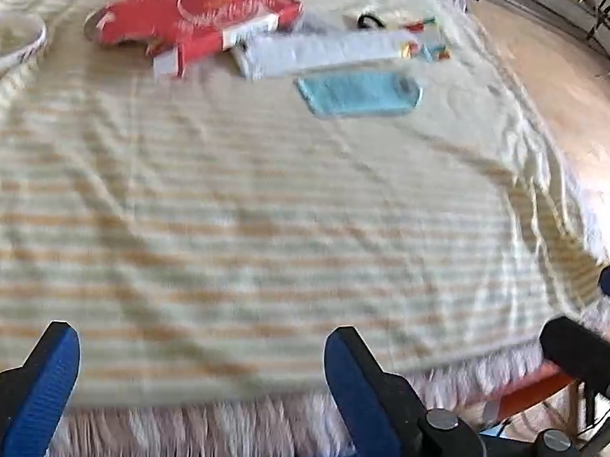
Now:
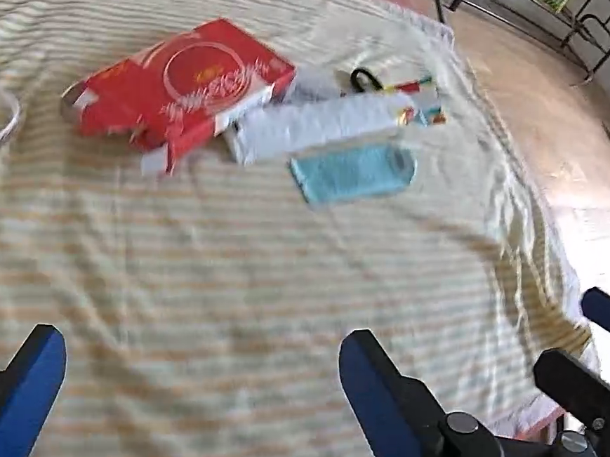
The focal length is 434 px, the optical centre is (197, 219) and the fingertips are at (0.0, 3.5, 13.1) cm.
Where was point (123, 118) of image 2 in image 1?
[139, 29]
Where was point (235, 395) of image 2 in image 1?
[239, 271]
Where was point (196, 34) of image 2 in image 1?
out of view
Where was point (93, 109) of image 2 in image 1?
[112, 25]
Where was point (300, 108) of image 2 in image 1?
[306, 37]
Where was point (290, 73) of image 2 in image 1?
[295, 7]
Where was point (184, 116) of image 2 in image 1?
[194, 29]
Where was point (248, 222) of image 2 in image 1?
[254, 123]
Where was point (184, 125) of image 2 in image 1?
[193, 35]
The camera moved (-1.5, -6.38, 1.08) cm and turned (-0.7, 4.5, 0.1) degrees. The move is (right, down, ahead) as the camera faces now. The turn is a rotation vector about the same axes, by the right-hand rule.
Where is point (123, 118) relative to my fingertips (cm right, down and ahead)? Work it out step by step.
In image 1: (139, 29)
Lens distortion: too large to triangulate
Depth ≈ 23.2 cm
Right of the camera ≈ -4.1 cm
Down from the camera ≈ -5.6 cm
From the fingertips = (right, down, depth) − fingertips = (-4.1, -5.6, 23.2) − (0.0, 3.5, 13.1) = (-4.1, -9.1, 10.1) cm
Would closing now pinch that exact spot? no
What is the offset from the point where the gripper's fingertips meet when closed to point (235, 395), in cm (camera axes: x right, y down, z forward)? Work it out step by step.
In image 1: (239, 271)
Lens distortion: too large to triangulate
Depth ≈ 20.0 cm
Right of the camera ≈ 1.9 cm
Down from the camera ≈ 8.6 cm
From the fingertips = (right, down, depth) − fingertips = (1.9, 8.6, 20.0) − (0.0, 3.5, 13.1) = (1.9, 5.1, 6.9) cm
Would closing now pinch that exact spot? no
